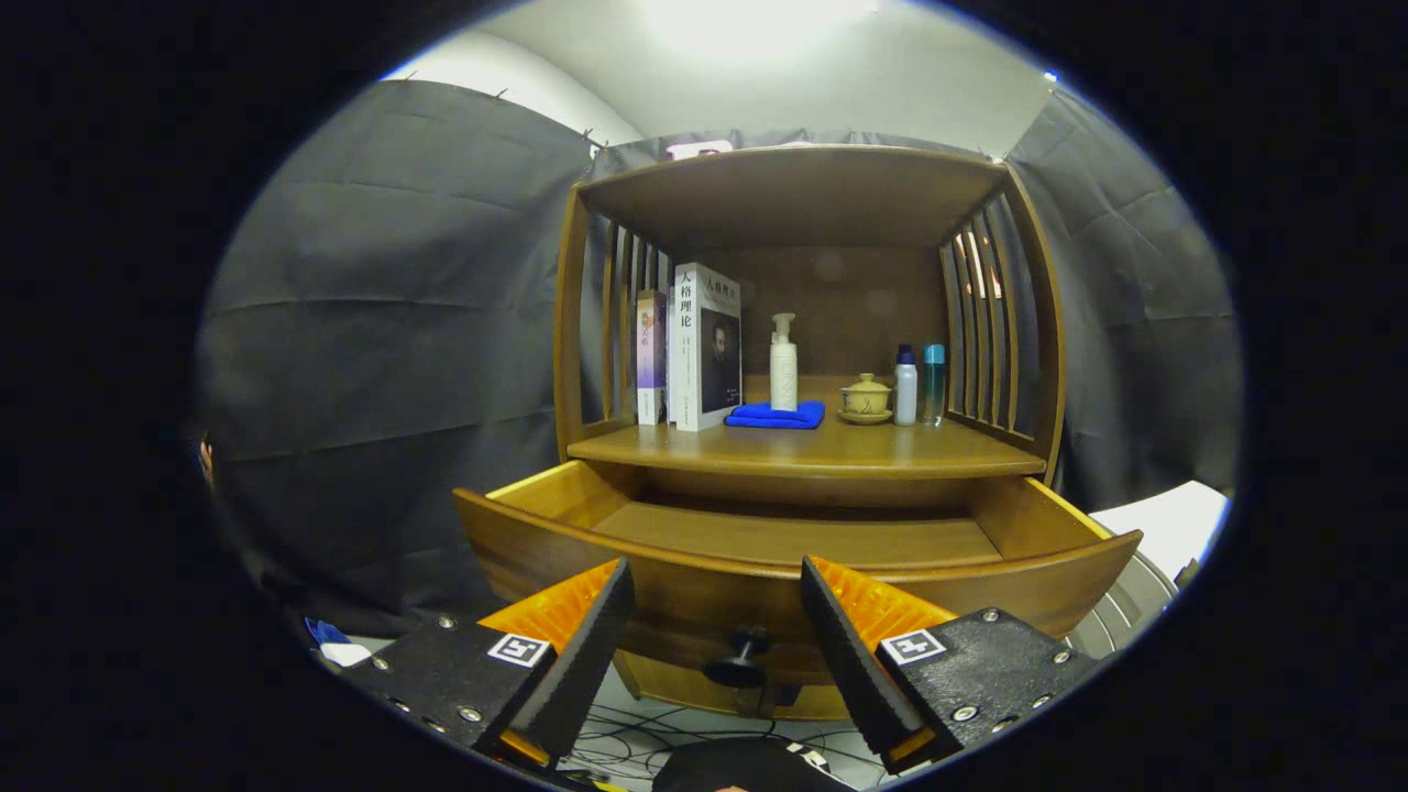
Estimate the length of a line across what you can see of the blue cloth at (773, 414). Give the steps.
Physical span ≈ 13.9 cm
Endpoints: (730, 414), (823, 414)
Span in pixels = 823 - 730 = 93 px
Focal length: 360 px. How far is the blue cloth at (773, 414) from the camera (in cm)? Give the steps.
Distance from the camera = focal length · physical span / span in pixels = 360 · 13.9 / 93 = 53.8 cm
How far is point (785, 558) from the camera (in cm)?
33.7
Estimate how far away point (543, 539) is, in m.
0.20
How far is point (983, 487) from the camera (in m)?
0.34
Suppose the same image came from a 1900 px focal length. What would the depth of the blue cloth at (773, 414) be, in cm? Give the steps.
Distance from the camera = focal length · physical span / span in pixels = 1900 · 13.9 / 93 = 284.0 cm
